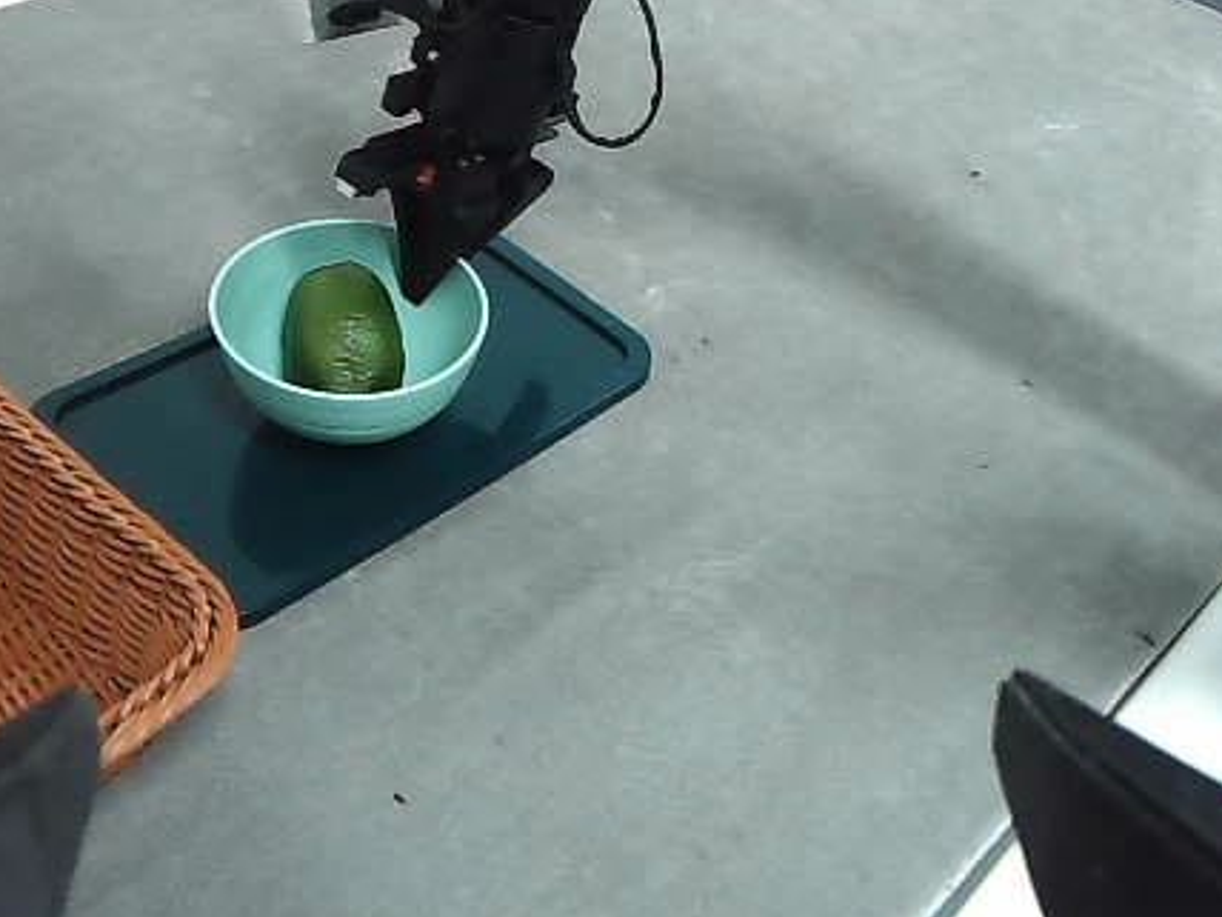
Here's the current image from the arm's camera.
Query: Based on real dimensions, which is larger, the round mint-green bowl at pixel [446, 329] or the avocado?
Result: The round mint-green bowl.
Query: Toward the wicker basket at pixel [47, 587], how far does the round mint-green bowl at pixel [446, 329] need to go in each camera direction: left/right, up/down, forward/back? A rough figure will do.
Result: 6 inches to the left; 4 inches down; 4 inches back.
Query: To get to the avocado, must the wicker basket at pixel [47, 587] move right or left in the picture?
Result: Right.
